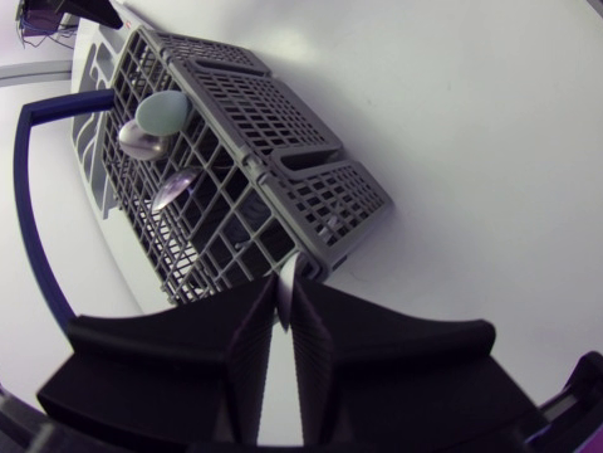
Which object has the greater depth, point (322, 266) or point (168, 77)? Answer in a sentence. Point (168, 77) is farther.
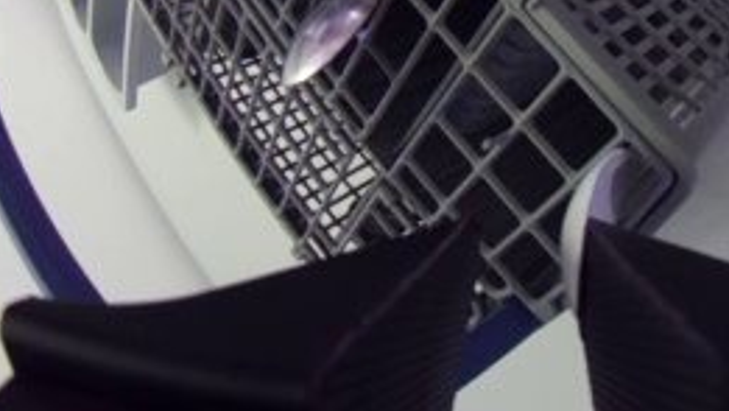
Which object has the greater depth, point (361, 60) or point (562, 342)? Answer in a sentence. Point (562, 342) is farther.
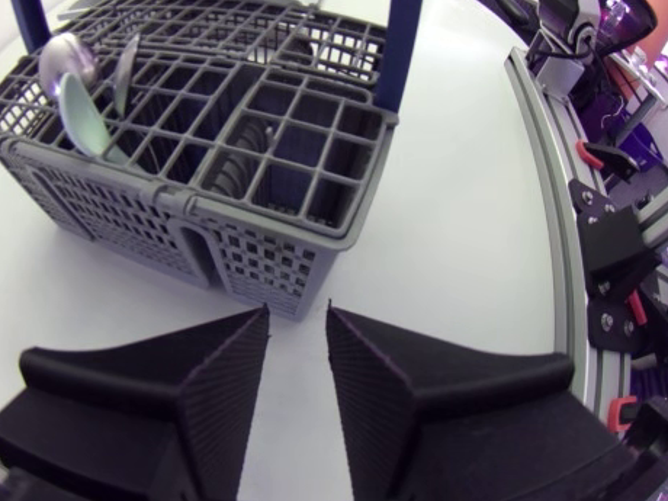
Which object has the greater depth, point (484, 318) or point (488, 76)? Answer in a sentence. Point (488, 76) is farther.
